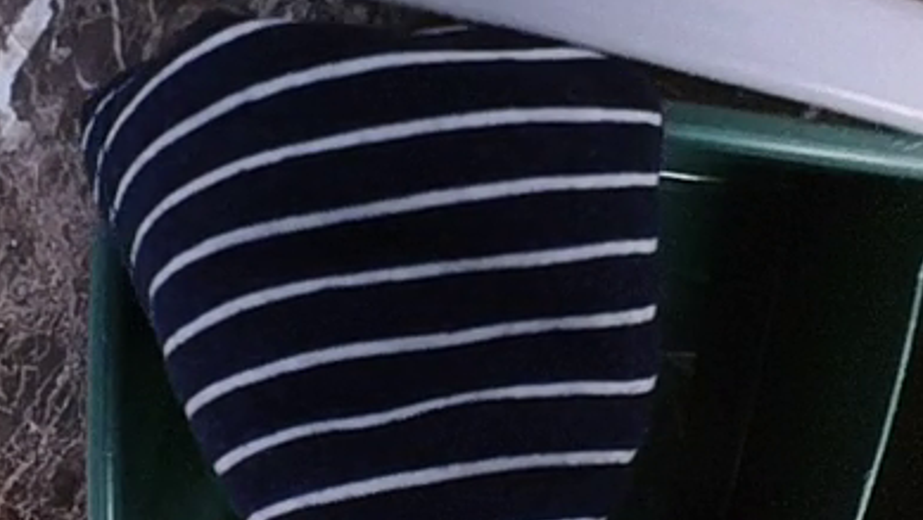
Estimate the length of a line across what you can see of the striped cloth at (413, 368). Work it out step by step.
True span ≈ 4.9 cm
Edges: (166, 365), (653, 371)
Span in pixels = sqrt((653 - 166)^2 + (371 - 365)^2) = 487 px
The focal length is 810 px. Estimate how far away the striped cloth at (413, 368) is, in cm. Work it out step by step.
Distance = focal length * true span / span in pixels = 810 * 4.9 / 487 = 8.1 cm
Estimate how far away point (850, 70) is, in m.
0.075
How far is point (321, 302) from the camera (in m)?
0.074
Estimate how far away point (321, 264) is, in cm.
7.5
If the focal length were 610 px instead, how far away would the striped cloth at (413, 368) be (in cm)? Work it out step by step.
Distance = focal length * true span / span in pixels = 610 * 4.9 / 487 = 6.1 cm
